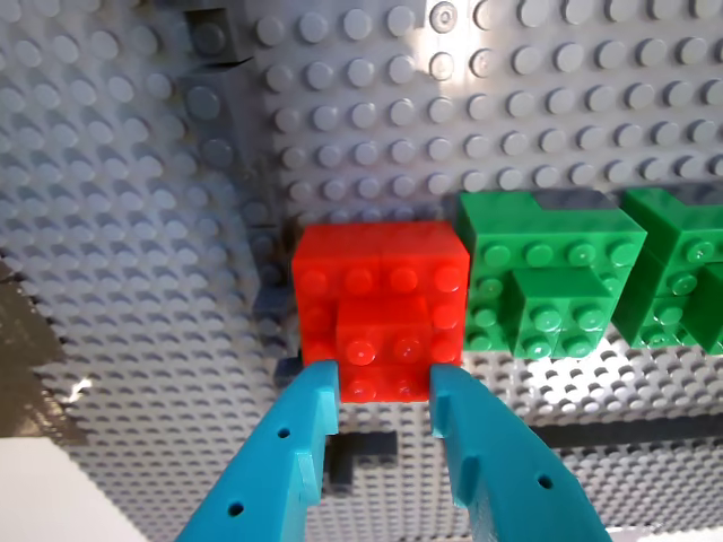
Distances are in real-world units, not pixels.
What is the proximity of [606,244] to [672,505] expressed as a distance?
17.9 cm

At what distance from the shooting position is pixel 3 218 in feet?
0.298

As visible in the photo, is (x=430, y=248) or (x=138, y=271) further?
(x=138, y=271)

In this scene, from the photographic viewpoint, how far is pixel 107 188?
86mm

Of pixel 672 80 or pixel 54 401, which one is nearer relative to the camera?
pixel 672 80

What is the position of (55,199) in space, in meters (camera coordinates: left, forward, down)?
(0.069, 0.088, -0.016)

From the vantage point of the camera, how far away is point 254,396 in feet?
0.416

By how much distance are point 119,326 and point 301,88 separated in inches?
3.28

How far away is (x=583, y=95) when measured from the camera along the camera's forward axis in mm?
75

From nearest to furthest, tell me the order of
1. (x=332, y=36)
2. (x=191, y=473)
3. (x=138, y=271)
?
1. (x=332, y=36)
2. (x=138, y=271)
3. (x=191, y=473)

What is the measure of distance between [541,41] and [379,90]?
1.16 inches

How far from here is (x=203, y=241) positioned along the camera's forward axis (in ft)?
0.306

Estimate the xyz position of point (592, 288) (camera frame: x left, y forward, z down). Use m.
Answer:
(-0.039, 0.068, 0.003)

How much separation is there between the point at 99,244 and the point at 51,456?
11.7cm

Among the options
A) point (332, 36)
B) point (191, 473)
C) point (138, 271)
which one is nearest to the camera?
point (332, 36)

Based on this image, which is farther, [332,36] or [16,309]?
[16,309]

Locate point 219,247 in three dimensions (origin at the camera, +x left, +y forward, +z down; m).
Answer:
(0.035, 0.093, -0.005)

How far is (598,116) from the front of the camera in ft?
0.252

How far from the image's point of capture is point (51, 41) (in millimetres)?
70

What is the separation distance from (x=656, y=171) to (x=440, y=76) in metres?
0.049

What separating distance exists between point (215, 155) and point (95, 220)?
0.049 metres

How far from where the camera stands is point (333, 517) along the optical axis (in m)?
0.179

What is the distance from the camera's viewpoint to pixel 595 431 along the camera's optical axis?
13.2 centimetres
